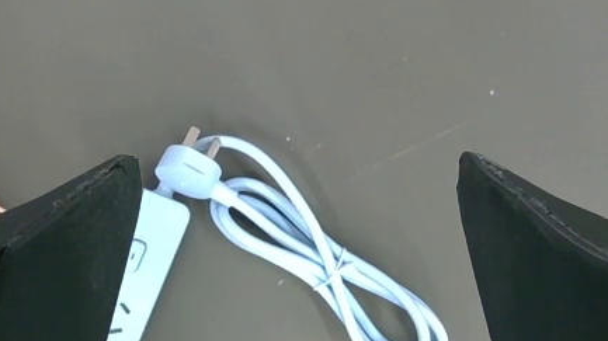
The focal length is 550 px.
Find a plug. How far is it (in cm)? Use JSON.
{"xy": [188, 173], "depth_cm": 31.6}
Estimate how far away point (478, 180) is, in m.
0.131
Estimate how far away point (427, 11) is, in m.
0.395
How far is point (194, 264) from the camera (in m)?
0.350
